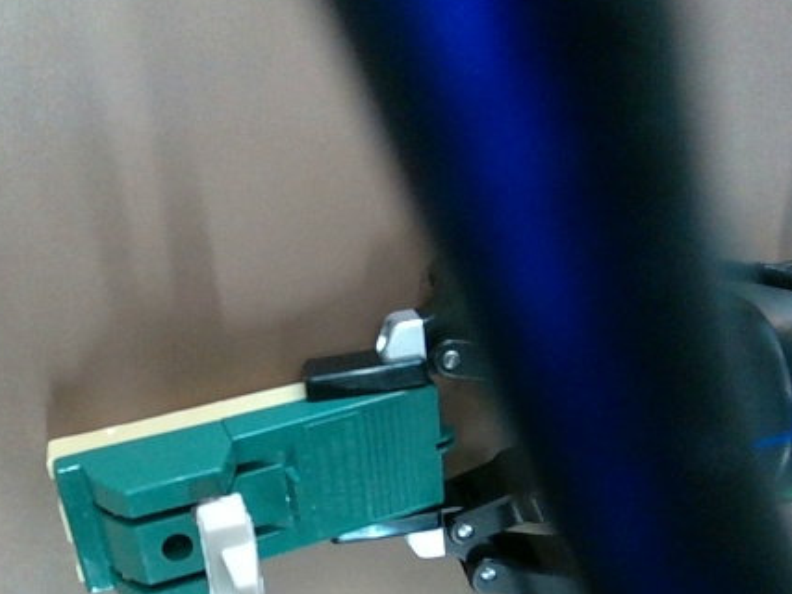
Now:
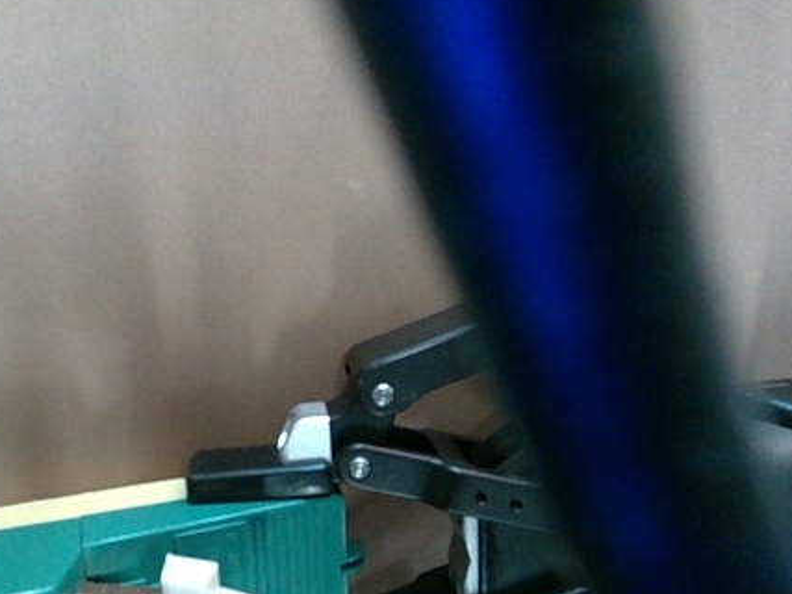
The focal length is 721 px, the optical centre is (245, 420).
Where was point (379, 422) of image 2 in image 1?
[467, 319]
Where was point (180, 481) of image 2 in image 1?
[299, 384]
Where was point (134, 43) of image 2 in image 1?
[240, 13]
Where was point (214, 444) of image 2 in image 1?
[323, 351]
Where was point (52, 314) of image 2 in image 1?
[184, 252]
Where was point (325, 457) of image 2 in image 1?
[420, 354]
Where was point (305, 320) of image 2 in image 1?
[390, 241]
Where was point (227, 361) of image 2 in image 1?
[327, 281]
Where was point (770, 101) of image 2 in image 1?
out of view
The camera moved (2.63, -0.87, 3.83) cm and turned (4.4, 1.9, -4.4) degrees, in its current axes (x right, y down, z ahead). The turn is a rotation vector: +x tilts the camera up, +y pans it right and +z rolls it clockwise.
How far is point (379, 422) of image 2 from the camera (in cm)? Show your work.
Same point in image 1: (467, 319)
Lens distortion: small
With the camera's turn undone = (467, 319) rotated by (-4.4, -1.9, 4.4) degrees = (445, 392)
Shift in x = 445 - 379 = 66 px
Pixels from centre = 445 - 245 = 200 px
Depth = (focal length * move right - pixels from centre * move ahead) / shift = (721 * 2.63 - 200 * 3.83) / 66 = (1896.23 - 766) / 66 = 1130.23 / 66 = 17.1 cm
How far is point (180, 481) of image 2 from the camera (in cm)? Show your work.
Same point in image 1: (299, 384)
Lens distortion: small
With the camera's turn undone = (299, 384) rotated by (-4.4, -1.9, 4.4) degrees = (275, 443)
Shift in x = 275 - 180 = 95 px
Pixels from centre = 275 - 245 = 30 px
Depth = (focal length * move right - pixels from centre * move ahead) / shift = (721 * 2.63 - 30 * 3.83) / 95 = (1896.23 - 114.9) / 95 = 1781.33 / 95 = 18.8 cm
